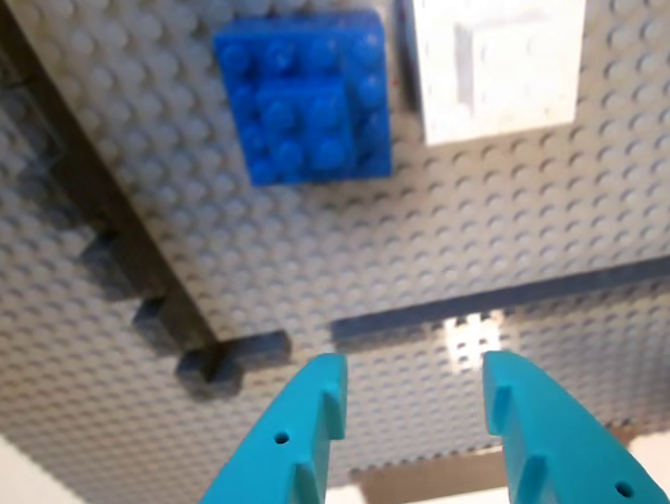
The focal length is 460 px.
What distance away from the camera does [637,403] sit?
0.18 m

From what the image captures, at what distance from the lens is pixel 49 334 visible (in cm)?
15.6

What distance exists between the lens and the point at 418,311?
0.14 metres

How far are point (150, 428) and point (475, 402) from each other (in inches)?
5.06

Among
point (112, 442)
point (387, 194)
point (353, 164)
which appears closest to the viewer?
point (353, 164)

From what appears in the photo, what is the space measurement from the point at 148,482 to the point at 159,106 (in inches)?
7.03

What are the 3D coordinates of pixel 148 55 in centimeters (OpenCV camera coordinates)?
(-3.9, -4.2, 10.2)

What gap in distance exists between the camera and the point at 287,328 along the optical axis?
0.500 ft

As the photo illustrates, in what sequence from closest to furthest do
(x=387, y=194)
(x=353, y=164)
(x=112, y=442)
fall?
(x=353, y=164), (x=387, y=194), (x=112, y=442)

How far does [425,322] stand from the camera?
14.0cm

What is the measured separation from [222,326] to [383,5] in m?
0.11

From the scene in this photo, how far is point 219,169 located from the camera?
117mm

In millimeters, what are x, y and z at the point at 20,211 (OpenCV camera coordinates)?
(-82, -10, 128)

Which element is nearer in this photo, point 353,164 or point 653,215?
point 353,164

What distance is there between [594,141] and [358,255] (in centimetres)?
6.9

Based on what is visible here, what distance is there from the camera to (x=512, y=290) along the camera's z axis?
0.14 m

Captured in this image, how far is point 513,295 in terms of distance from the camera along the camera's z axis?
139 millimetres

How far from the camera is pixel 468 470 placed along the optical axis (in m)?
0.22

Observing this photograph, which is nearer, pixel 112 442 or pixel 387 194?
pixel 387 194

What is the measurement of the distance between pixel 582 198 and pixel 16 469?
0.25m

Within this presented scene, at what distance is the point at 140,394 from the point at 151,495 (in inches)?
3.09

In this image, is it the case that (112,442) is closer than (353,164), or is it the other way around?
(353,164)

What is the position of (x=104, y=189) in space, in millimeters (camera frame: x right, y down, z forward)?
(-55, -15, 116)
